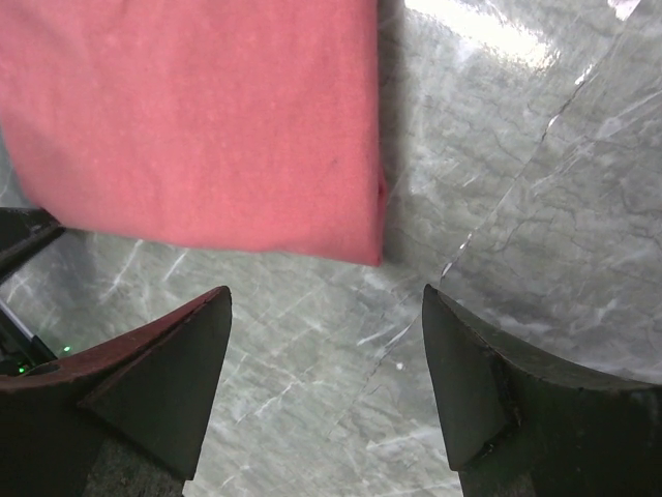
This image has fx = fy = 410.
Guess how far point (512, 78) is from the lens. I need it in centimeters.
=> Somewhere near 13.8 cm.
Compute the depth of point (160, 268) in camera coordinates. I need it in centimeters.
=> Somewhere near 26.5 cm.
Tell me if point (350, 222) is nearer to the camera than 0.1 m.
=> No
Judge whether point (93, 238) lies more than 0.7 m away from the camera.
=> No
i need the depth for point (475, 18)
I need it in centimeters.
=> I'd say 13.8 cm.
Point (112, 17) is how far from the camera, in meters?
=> That's 0.203 m.
